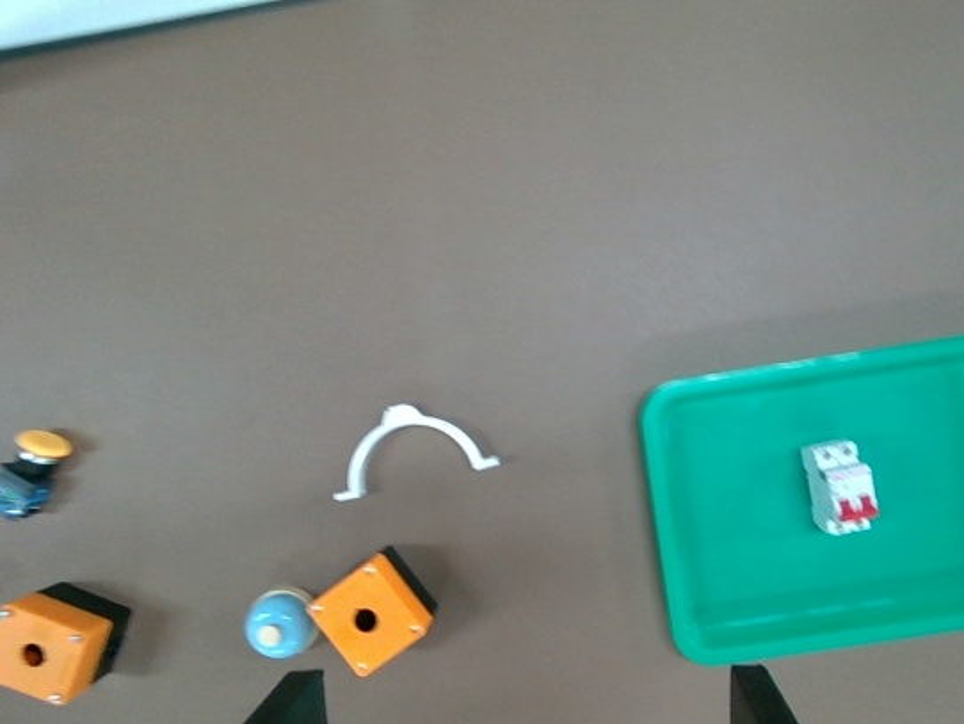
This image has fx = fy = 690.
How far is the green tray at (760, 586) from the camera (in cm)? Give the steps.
Physical span ≈ 26.3 cm
Edge pixels: (823, 358), (863, 643)
Apparent span = √((863 − 823)² + (643 − 358)²) = 288 px
Depth = focal length × physical span / apparent span = 690 × 26.3 / 288 = 63.0 cm
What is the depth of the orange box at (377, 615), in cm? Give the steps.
Physical span ≈ 7.8 cm
Edge pixels: (348, 577), (403, 649)
Apparent span = √((403 − 348)² + (649 − 577)²) = 91 px
Depth = focal length × physical span / apparent span = 690 × 7.8 / 91 = 59.1 cm
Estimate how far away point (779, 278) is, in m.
0.62
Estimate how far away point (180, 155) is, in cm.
61.8
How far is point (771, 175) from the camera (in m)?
0.61
